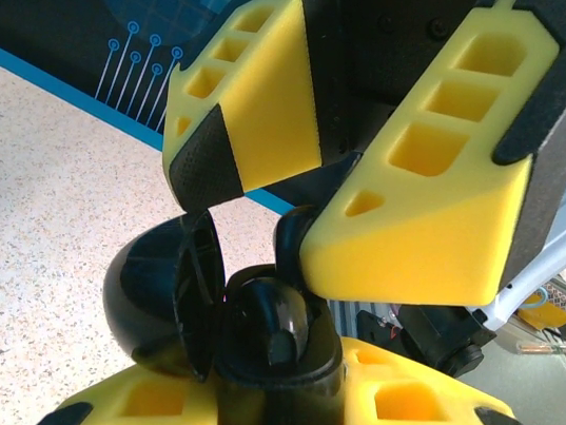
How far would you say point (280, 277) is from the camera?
0.08 metres

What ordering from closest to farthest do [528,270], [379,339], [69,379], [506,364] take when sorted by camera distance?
[69,379] → [528,270] → [379,339] → [506,364]

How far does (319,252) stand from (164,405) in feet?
0.12

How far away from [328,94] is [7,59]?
2.300 feet

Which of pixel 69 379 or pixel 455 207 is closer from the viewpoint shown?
pixel 455 207

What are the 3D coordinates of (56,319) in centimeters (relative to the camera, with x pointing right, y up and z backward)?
(-19.1, -9.0, -34.1)

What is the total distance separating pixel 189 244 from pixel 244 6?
0.08m

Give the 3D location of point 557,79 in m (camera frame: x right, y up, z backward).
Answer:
(0.044, 0.022, -0.067)

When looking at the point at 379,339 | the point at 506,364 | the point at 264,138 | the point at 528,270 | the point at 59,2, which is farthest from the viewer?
the point at 506,364

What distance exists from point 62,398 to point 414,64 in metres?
0.32

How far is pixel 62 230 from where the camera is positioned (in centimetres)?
41.6

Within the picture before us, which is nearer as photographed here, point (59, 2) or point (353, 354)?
point (353, 354)

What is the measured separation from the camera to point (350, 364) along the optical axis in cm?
7.3

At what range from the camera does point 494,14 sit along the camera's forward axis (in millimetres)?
79

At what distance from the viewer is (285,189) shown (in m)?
0.73

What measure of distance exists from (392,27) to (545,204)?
0.235 ft

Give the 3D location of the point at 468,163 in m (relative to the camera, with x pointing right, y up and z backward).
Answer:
(0.030, 0.008, -0.066)

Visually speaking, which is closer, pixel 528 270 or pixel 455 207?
pixel 455 207

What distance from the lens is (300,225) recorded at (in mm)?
78

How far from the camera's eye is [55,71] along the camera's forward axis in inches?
25.84

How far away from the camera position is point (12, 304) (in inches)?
13.00

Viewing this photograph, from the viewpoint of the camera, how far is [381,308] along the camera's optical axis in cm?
60.2
